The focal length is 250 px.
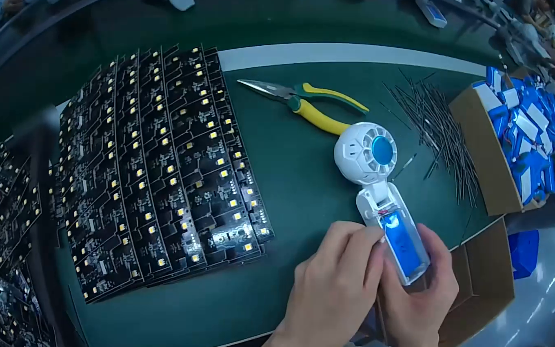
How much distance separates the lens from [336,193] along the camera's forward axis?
10.07 inches

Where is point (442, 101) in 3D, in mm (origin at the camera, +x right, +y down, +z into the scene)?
(264, -128, 337)

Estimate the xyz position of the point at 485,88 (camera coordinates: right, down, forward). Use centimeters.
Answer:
(30.1, -14.0, 26.5)

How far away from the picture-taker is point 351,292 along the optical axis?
6.08 inches

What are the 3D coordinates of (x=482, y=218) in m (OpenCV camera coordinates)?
(0.313, 0.062, 0.288)

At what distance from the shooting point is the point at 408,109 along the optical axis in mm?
316

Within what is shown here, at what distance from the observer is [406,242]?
9.08 inches

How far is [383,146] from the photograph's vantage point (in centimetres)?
22.3

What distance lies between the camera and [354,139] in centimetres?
22.3

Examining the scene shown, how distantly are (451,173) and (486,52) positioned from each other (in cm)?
24.1

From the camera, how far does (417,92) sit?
13.10 inches

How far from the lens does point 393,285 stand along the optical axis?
20.7 cm

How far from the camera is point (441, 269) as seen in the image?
185 mm
